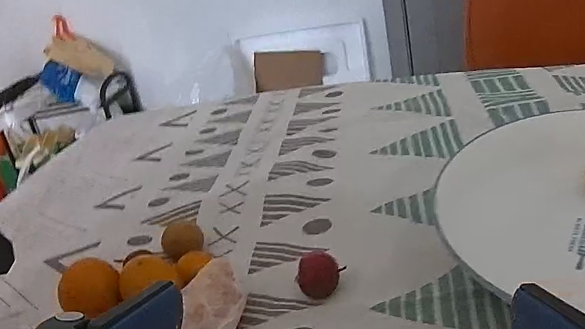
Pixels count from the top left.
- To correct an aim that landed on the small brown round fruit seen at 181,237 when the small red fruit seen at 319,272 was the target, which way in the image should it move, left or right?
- Right.
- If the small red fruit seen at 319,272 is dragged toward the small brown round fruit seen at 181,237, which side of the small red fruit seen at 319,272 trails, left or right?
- Right.
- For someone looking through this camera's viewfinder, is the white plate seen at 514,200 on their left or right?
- Right.
